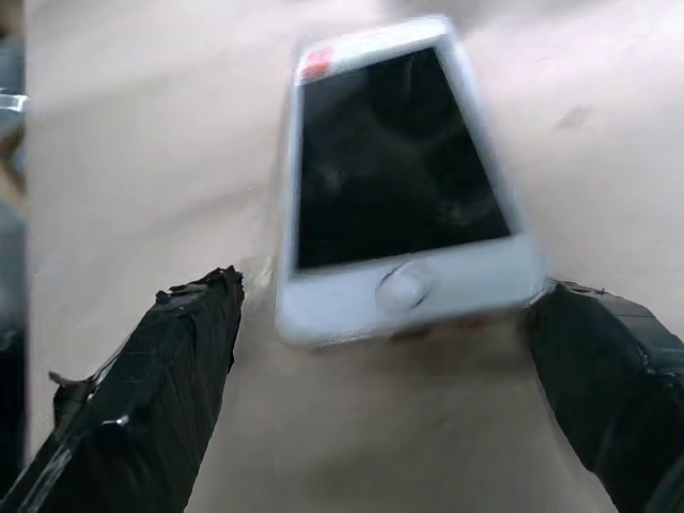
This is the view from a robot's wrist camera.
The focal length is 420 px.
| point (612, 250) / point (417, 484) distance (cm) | 8 |
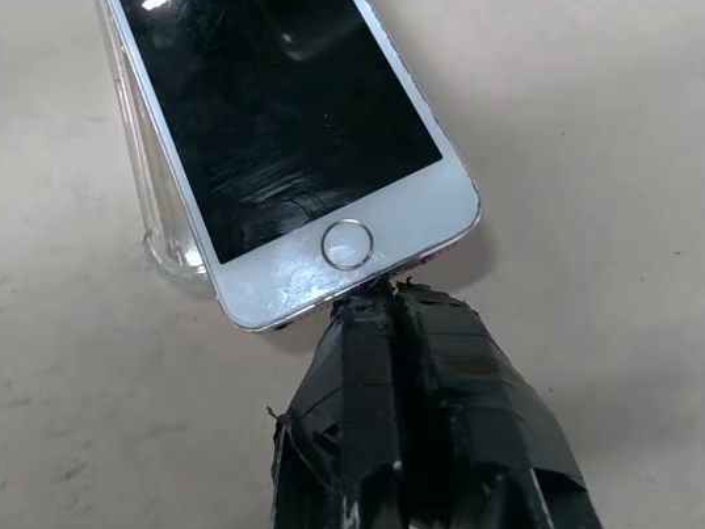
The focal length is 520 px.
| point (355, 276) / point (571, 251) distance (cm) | 5 |
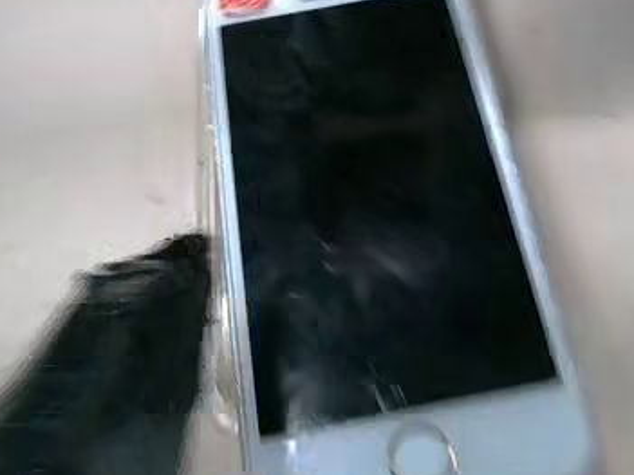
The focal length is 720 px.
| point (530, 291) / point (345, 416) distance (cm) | 4 |
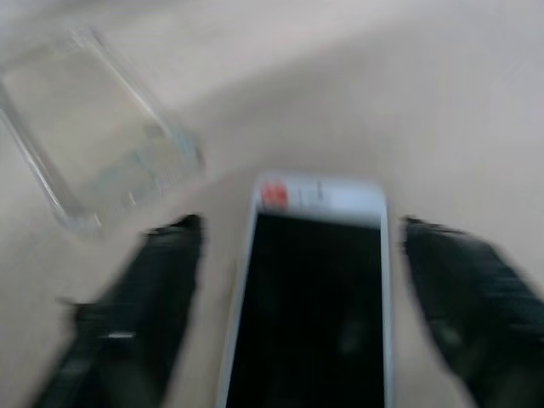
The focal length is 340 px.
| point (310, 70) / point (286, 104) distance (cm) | 3 |
